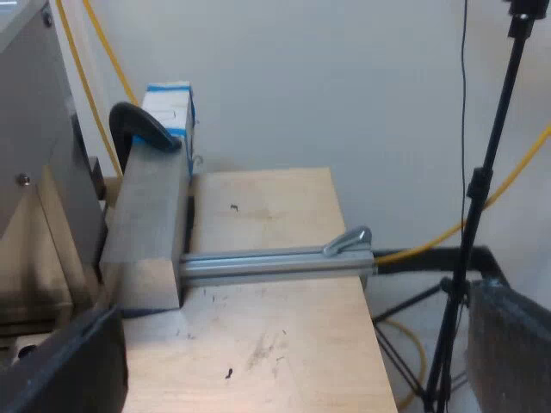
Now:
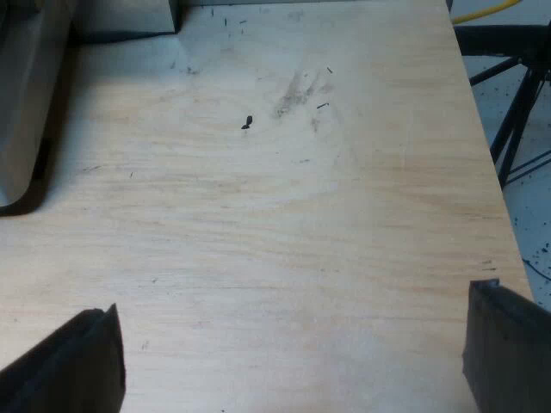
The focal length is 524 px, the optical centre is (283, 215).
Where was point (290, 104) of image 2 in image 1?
[258, 358]
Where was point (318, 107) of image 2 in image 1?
[276, 360]
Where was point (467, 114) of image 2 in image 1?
[375, 362]
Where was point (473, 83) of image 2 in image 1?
[410, 305]
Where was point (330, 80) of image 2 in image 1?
[284, 339]
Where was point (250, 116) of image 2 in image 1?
[230, 369]
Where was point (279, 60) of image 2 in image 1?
[250, 326]
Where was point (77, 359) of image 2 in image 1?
on the gripper
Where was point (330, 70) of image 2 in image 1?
[284, 332]
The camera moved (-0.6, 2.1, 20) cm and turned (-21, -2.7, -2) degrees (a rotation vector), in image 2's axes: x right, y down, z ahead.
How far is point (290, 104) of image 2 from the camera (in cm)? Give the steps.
Same point in image 1: (258, 358)
Lens distortion: small
With the camera's turn undone = (258, 358) rotated by (21, 2.7, 2) degrees = (282, 162)
Parallax in y = 162 - 104 = 58 px
Pixels from centre = 162 - 215 = -53 px
Depth = (focal length * move down - pixels from centre * move ahead) / parallax = (524 * 2.1 - (-53) * 20) / 58 = (1100.4 - (-1060)) / 58 = 2160.4 / 58 = 37.2 cm
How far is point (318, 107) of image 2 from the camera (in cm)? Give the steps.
Same point in image 1: (276, 360)
Lens distortion: small
With the camera's turn undone = (276, 360) rotated by (21, 2.7, 2) degrees = (299, 164)
Parallax in y = 164 - 107 = 57 px
Pixels from centre = 164 - 215 = -51 px
Depth = (focal length * move down - pixels from centre * move ahead) / parallax = (524 * 2.1 - (-51) * 20) / 57 = (1100.4 - (-1020)) / 57 = 2120.4 / 57 = 37.2 cm
